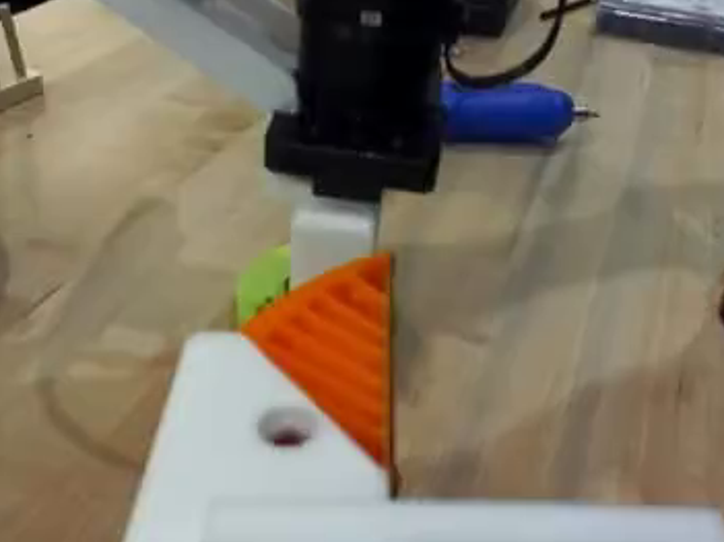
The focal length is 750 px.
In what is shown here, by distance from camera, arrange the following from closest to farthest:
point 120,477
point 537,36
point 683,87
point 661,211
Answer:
1. point 120,477
2. point 661,211
3. point 683,87
4. point 537,36

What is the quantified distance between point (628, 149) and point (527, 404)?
30.4 centimetres

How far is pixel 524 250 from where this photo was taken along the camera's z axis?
1.575 feet

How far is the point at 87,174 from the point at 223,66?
0.284 metres

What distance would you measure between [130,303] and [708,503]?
0.309 meters

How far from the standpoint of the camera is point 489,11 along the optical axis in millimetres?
748

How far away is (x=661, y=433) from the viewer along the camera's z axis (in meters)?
0.368

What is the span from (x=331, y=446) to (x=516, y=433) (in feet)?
0.826

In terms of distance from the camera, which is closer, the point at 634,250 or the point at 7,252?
the point at 7,252

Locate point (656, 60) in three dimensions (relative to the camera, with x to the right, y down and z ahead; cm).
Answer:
(30.0, -21.4, 74.8)

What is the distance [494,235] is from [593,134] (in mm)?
184

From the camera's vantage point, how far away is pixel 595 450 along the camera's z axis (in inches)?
14.10

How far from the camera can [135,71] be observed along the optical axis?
2.172 ft

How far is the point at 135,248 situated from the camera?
18.17 inches

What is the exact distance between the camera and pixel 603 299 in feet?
1.461

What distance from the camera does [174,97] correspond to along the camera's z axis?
0.626 meters

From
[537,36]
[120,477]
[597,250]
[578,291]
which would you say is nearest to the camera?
[120,477]

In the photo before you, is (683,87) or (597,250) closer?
(597,250)

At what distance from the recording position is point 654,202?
0.534 metres

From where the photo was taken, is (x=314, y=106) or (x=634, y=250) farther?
(x=634, y=250)

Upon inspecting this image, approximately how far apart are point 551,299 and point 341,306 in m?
0.299

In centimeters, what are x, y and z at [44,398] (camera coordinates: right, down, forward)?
(-15.2, 6.1, 36.7)

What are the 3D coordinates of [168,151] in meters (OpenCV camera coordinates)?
(-0.143, -0.088, 0.555)
